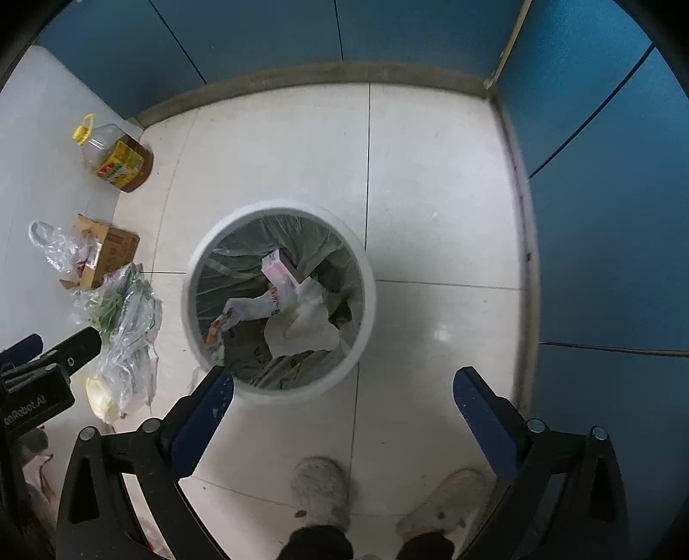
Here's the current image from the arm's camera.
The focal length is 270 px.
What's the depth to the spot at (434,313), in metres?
0.531 m
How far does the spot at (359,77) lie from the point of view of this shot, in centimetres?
58.4 cm
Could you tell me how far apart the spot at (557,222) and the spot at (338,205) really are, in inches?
18.1 in
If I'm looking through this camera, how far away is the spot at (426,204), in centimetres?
55.6 cm
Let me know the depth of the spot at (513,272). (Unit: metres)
0.520 m
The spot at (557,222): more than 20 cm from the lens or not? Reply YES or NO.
YES
